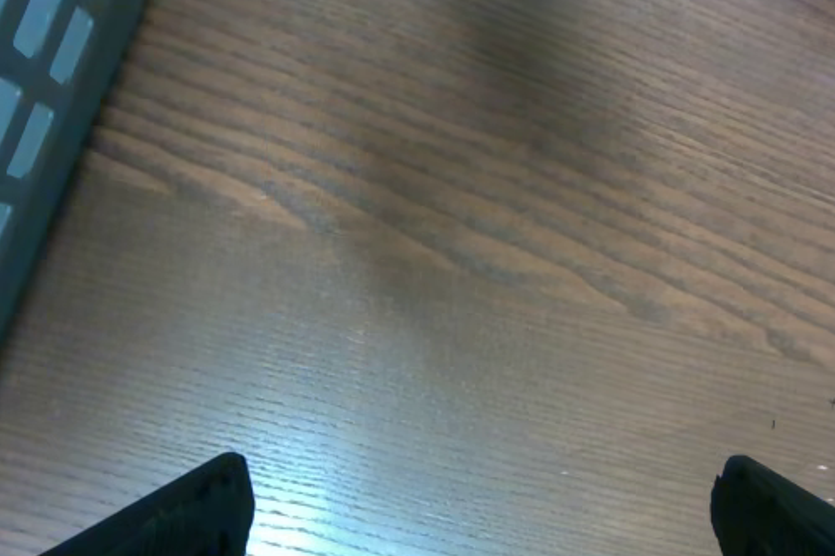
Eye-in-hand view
**Question:** How much does the wrist need to advance for the fingertips to be even with the grey plastic basket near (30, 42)? A rough figure will do. Don't use digits.
**Answer:** Eleven centimetres.

**Question:** Right or left: which way to slide the gripper toward the grey plastic basket?
**Answer:** Left.

**Question:** In the wrist image, what vertical offset does the grey plastic basket have from the end effector's pointing axis? A rough figure will do. Don't use digits.
**Answer:** Seven centimetres up.

